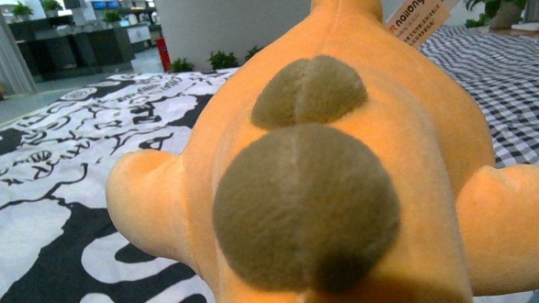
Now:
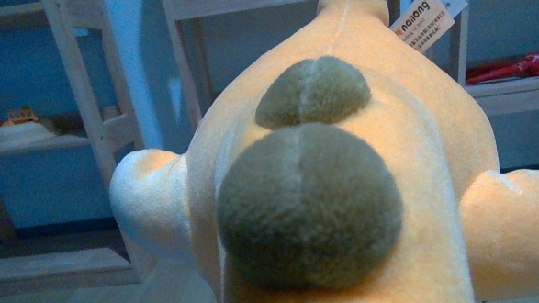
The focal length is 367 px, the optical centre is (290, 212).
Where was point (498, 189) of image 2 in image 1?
moved
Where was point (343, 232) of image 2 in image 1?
moved
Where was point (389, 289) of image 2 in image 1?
moved
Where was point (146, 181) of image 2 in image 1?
moved
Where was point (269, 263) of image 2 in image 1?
on the gripper
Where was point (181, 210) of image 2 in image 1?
moved
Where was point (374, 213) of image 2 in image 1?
moved
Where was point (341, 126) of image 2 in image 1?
moved
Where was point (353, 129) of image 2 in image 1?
moved
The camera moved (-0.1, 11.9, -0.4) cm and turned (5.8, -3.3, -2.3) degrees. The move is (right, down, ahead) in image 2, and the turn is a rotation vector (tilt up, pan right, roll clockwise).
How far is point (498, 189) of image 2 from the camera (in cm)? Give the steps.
Same point in image 1: it moved, so can't triangulate
Estimated depth ≈ 10.7 cm
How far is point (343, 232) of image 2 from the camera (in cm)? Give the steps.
Same point in image 1: it moved, so can't triangulate
Estimated depth ≈ 5.6 cm
